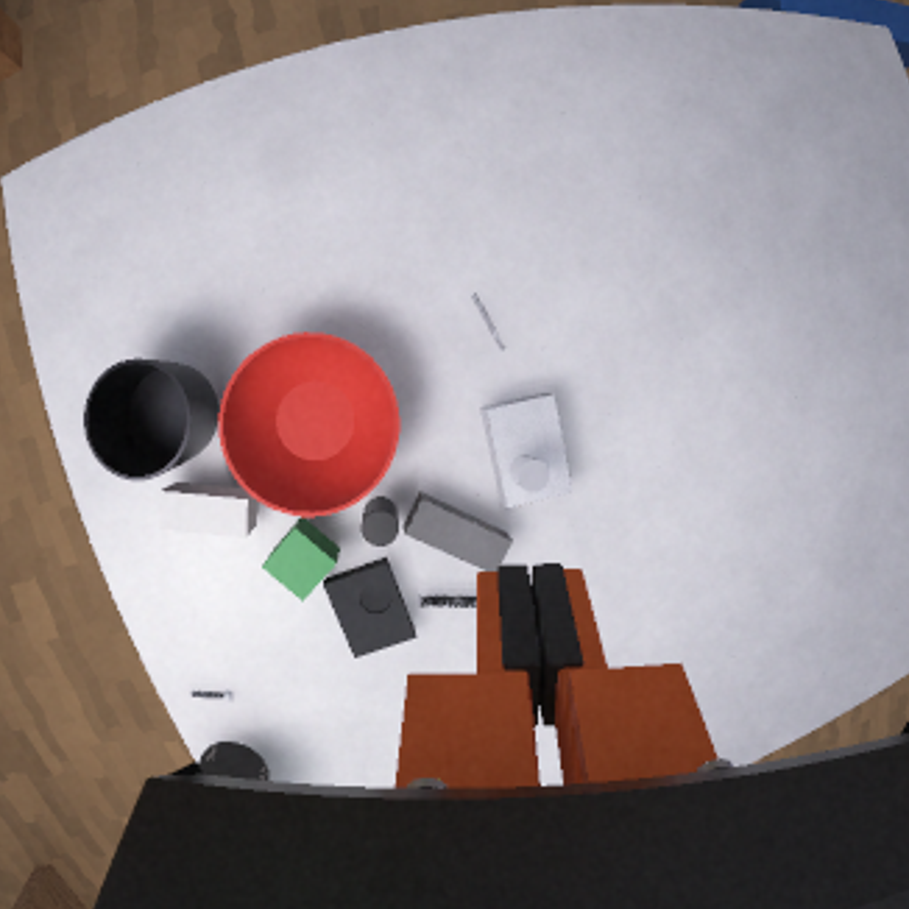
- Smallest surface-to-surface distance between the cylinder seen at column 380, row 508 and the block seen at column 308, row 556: 1.1 in
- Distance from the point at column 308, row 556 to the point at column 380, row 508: 2.5 in
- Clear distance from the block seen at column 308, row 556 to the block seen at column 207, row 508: 0.9 in
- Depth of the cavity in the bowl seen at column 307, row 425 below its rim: 1.8 in
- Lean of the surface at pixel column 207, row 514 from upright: 90 deg
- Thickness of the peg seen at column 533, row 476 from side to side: 0.9 in
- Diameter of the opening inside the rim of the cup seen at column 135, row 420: 2.9 in
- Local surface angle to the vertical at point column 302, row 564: 90 deg
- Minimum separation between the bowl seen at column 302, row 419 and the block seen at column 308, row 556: 0.5 in
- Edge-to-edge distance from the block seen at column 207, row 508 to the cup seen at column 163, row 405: 0.5 in
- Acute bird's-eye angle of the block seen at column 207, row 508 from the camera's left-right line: 7 deg
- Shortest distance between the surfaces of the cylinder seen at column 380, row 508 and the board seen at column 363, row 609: 0.9 in
